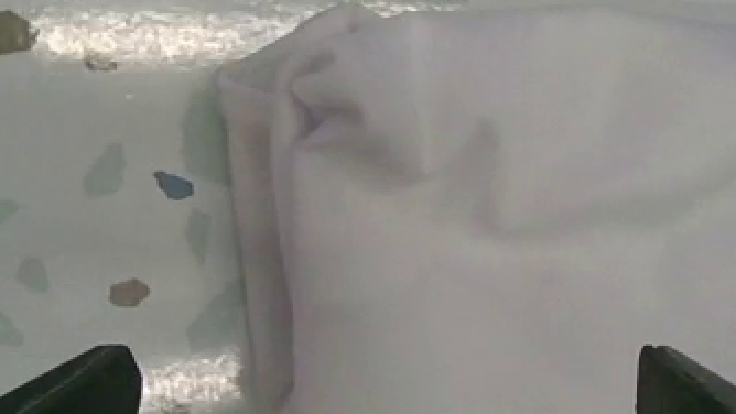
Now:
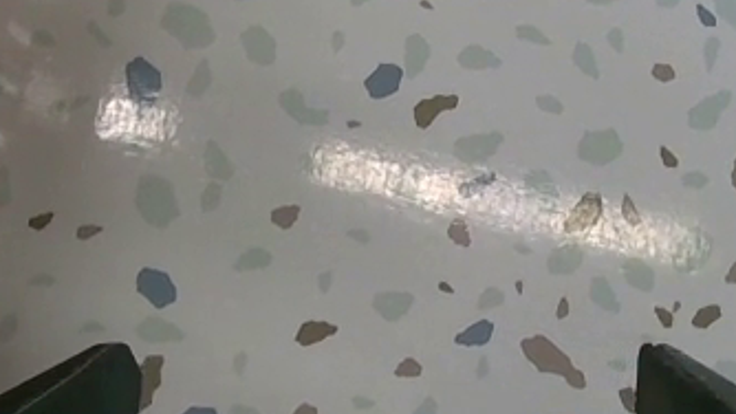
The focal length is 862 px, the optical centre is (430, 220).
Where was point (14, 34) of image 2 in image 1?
out of view
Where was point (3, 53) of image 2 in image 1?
out of view
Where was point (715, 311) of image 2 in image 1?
out of view
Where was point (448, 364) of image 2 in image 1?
out of view
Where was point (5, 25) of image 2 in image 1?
out of view
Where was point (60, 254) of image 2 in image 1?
out of view
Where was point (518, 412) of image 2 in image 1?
out of view
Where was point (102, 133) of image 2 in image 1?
out of view
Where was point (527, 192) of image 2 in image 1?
out of view
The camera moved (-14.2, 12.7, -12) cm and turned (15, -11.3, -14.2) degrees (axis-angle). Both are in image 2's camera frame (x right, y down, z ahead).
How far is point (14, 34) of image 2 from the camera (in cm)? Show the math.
In image 1: out of view, so can't triangulate
Depth ≈ 30.3 cm
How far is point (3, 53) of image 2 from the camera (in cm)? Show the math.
In image 1: out of view, so can't triangulate
Depth ≈ 30.2 cm
